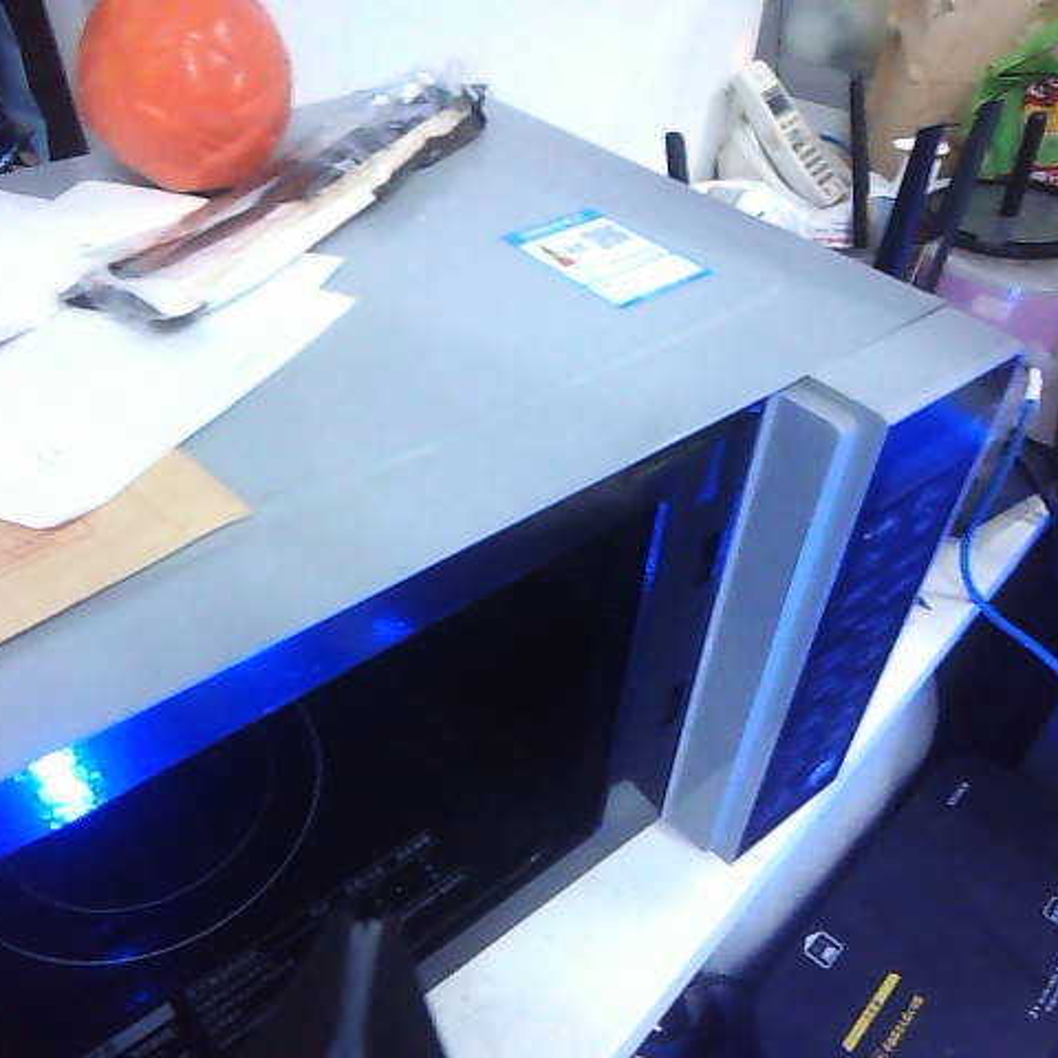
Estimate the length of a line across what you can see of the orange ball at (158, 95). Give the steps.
Physical span ≈ 7.2 cm
Endpoints: (78, 95), (289, 95)
Apparent span = 289 - 78 = 211 px
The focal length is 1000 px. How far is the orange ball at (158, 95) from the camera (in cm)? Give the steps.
Depth = focal length * physical span / apparent span = 1000 * 7.2 / 211 = 34.1 cm
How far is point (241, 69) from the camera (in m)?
0.34
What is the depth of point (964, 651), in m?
0.79
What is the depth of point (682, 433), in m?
0.28
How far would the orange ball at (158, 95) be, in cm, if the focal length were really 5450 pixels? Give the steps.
Depth = focal length * physical span / apparent span = 5450 * 7.2 / 211 = 186.0 cm
